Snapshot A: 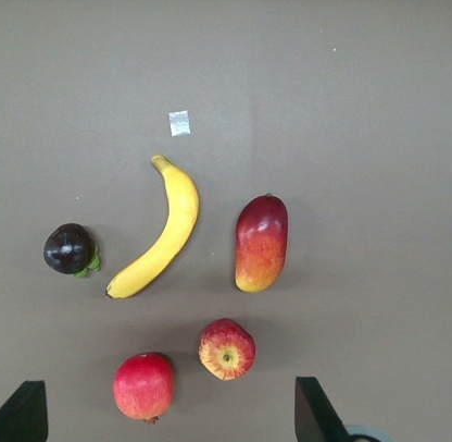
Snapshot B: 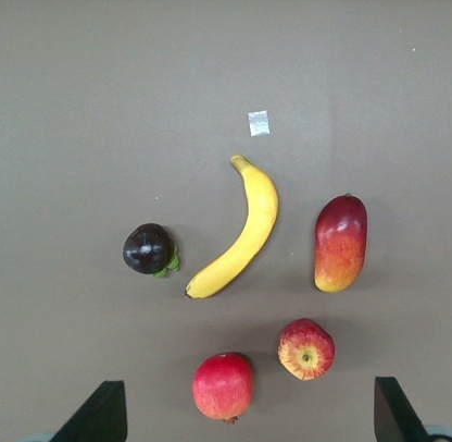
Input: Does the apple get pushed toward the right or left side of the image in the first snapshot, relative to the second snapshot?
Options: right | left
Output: left
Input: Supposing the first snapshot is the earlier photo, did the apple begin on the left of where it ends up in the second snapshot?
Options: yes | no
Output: yes
